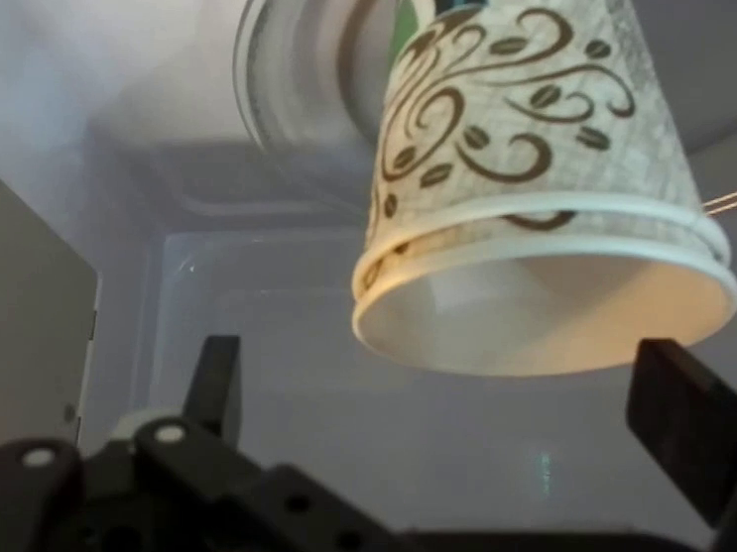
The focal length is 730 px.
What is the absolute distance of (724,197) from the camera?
1.185 ft

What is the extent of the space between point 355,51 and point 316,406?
0.655 feet

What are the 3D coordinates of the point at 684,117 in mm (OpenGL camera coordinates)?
(132, 67, -322)

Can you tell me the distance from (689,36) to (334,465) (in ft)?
0.84

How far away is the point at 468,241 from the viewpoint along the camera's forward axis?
150 millimetres

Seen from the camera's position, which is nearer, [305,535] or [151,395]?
[305,535]

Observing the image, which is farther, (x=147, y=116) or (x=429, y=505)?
(x=429, y=505)

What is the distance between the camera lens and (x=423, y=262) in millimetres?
155

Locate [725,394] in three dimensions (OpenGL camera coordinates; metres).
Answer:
(0.062, -0.021, -0.135)

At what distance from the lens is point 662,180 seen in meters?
0.16

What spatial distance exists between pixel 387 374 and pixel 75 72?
0.722ft

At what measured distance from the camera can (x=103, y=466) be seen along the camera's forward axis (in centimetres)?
11.0

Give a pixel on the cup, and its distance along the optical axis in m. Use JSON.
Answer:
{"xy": [530, 134], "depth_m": 0.156}

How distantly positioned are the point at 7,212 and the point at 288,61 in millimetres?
120

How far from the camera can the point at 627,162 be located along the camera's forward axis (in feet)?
0.51

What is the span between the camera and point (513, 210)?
14.8 centimetres

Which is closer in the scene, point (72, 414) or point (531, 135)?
point (531, 135)

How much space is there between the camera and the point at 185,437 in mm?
111
